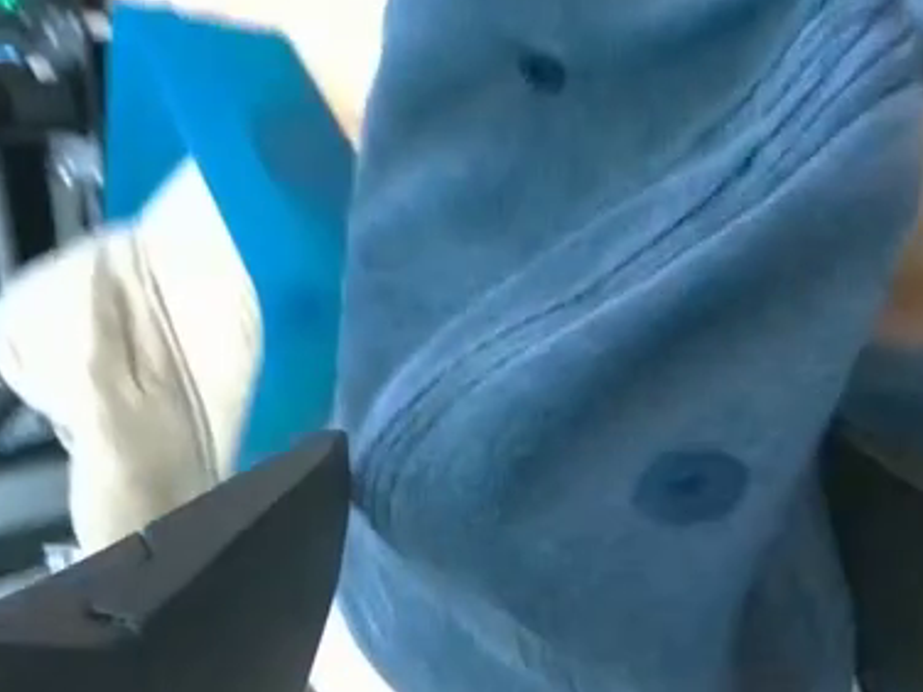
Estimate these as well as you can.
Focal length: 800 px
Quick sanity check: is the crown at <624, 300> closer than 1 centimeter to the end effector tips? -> No.
